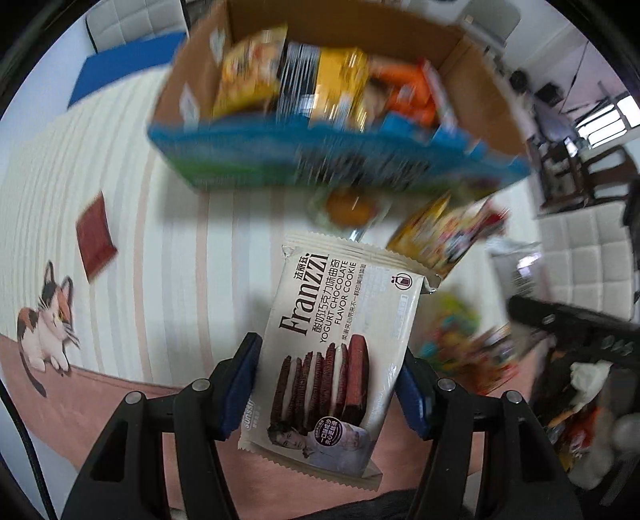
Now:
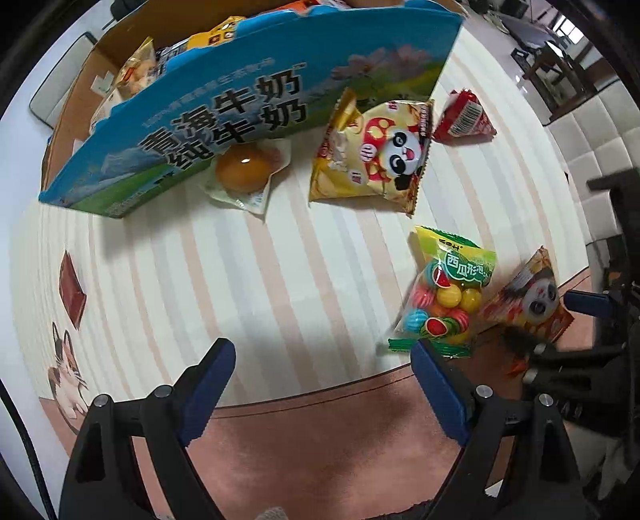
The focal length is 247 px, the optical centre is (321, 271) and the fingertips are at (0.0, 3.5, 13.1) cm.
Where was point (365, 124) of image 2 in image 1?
[447, 221]
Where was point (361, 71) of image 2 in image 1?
[453, 179]
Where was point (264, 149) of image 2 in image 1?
[367, 195]
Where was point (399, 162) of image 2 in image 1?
[452, 251]
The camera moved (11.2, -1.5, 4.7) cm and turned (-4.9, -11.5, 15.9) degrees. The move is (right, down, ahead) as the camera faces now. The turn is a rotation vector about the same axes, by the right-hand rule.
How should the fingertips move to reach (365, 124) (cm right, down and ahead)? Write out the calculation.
Same point in image 1: (447, 221)
Lens distortion: too large to triangulate
Depth ≈ 13.6 cm
Right of the camera ≈ 2.8 cm
Down from the camera ≈ -9.4 cm
Offset = (right, down, depth) - fingertips = (2.8, -9.4, 13.6) - (0.0, 3.5, 13.1) = (2.8, -12.9, 0.5) cm
Between the fingers? no
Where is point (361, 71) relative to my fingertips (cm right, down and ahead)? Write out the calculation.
Same point in image 1: (453, 179)
Lens distortion: too large to triangulate
Depth ≈ 11.4 cm
Right of the camera ≈ 2.5 cm
Down from the camera ≈ -12.4 cm
Offset = (right, down, depth) - fingertips = (2.5, -12.4, 11.4) - (0.0, 3.5, 13.1) = (2.5, -15.9, -1.7) cm
Between the fingers? no
